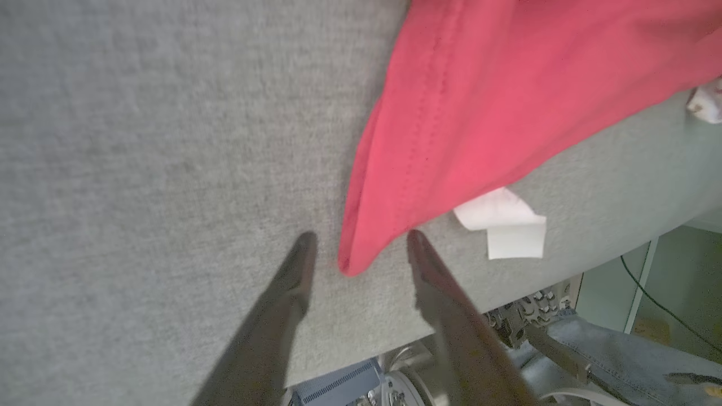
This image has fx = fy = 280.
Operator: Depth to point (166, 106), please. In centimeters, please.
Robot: Its depth is about 6.8cm.
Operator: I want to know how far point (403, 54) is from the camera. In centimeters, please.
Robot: Around 8.0cm.
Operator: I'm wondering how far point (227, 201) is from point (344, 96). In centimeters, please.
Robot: Best guess: 4.8cm.
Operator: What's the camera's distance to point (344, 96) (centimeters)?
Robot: Approximately 8.4cm.
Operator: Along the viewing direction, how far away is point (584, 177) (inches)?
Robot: Around 6.0in.
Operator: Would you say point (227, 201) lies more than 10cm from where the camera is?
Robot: No.
